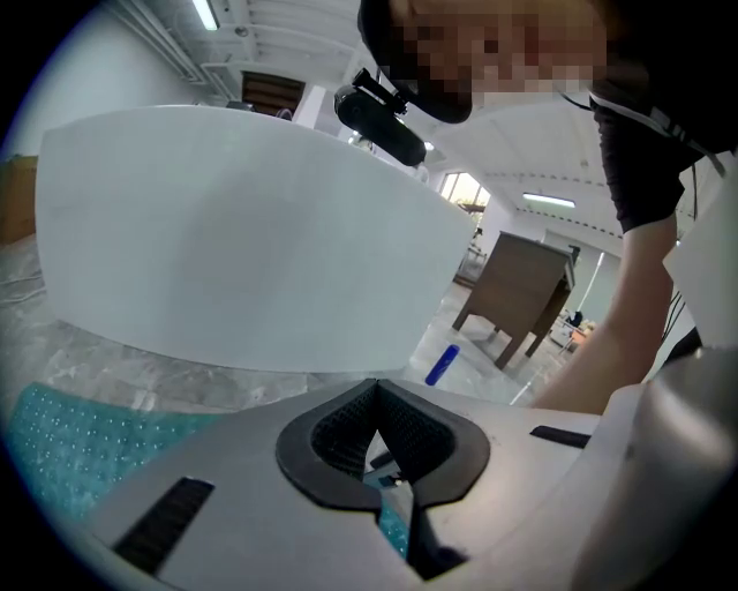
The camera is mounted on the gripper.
camera-to-point at (326,337) distance (centimeters) = 47.0
less depth (the large white curved tub wall located at (231,231) vs the point at (512,257)) = large white curved tub wall located at (231,231)
